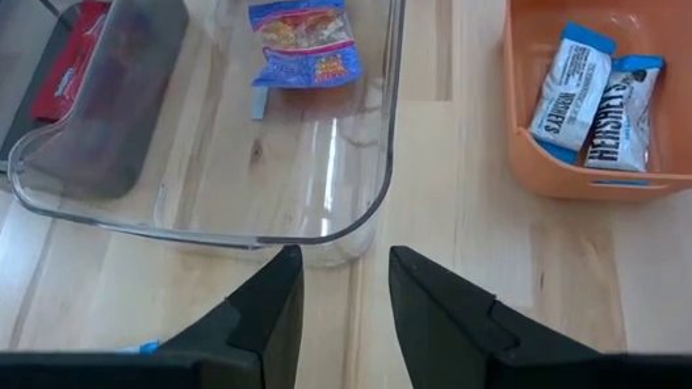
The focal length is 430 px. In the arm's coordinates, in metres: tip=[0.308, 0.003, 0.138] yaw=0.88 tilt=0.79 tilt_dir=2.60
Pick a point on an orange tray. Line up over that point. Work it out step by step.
Orange tray: pixel (648, 0)
Going straight down, the gripper lands at: (365, 327)
Gap right in the picture ≈ 0.185 m
Gap up in the picture ≈ 0.186 m
Picture right, in the arm's axes = (cos(yaw), sin(yaw)) = (cos(0.88), sin(0.88)) = (0.637, 0.771)
Picture up, in the arm's axes = (-sin(yaw), cos(yaw)) = (-0.771, 0.637)
Move = gap right × picture right + gap up × picture up = 0.185 × (0.637, 0.771) + 0.186 × (-0.771, 0.637) = (-0.026, 0.261) m
New position = tip + move = (0.308, 0.003) + (-0.026, 0.261) = (0.282, 0.264) m
Length of the move = √((-0.026)² + 0.261²) = 0.262 m
Already lined up (within 0.02 m)? 0.262 ≥ 0.02, so no
